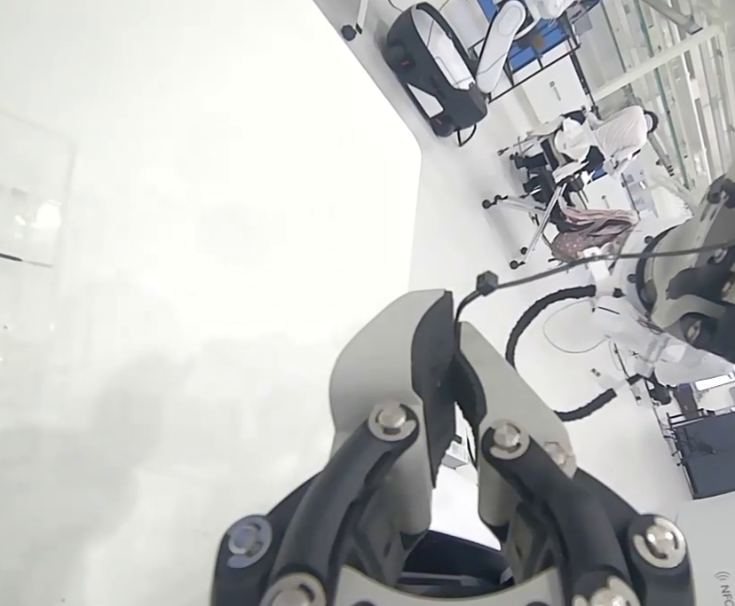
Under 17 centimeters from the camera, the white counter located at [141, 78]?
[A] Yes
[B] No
[B]
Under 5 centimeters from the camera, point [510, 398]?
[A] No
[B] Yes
[A]
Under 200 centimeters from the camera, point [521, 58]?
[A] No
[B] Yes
[A]
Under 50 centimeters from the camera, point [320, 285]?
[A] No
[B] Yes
[B]
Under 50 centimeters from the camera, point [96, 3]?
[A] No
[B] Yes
[B]
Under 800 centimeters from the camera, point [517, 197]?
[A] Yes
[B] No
[A]
